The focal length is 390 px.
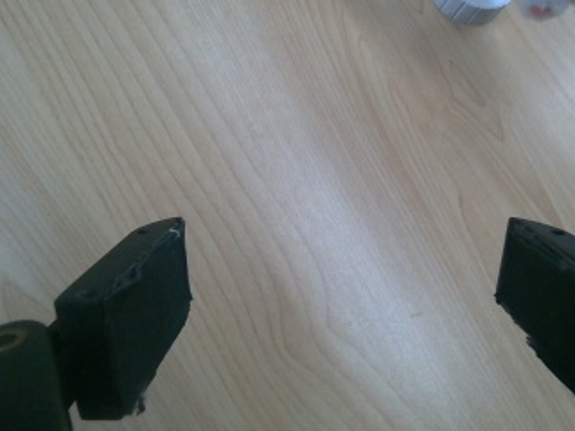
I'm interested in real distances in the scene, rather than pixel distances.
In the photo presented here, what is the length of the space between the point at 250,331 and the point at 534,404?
6.64 inches

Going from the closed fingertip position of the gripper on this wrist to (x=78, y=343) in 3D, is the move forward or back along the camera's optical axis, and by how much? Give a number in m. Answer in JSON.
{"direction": "back", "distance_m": 0.045}

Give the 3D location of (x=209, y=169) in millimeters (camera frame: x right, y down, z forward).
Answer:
(-42, -25, 215)

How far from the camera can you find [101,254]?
0.660 ft

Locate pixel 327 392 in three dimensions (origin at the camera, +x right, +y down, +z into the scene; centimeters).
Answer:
(2.1, 9.3, 20.3)

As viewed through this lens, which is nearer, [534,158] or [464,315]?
[464,315]

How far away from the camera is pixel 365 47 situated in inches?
9.51

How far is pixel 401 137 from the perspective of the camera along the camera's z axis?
234mm

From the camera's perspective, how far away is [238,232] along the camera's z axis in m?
0.21

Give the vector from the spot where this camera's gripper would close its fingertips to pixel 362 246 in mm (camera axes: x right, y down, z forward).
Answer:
(27, 11, 107)

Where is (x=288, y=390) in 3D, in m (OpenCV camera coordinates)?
(0.001, 0.090, 0.201)

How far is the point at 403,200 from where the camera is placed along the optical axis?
0.23 m

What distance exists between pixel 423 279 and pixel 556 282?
0.493 feet

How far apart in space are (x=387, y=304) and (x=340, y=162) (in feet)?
0.28

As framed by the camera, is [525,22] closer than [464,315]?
No

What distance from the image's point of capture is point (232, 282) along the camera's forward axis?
207mm

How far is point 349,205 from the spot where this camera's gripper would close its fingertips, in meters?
0.11

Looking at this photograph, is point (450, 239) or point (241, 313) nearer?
point (241, 313)

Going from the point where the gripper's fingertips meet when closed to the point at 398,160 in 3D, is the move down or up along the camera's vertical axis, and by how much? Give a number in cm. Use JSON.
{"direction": "up", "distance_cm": 3.9}

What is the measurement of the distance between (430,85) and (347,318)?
0.506 ft

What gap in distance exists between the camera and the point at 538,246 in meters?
0.08

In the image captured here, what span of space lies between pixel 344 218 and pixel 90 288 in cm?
16.7

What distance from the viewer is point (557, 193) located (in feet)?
0.79

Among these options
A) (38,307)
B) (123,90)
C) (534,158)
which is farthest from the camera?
(534,158)

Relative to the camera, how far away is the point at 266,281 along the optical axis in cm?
20.9

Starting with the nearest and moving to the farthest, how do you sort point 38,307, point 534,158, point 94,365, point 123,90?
point 94,365
point 38,307
point 123,90
point 534,158

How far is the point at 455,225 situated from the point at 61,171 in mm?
219
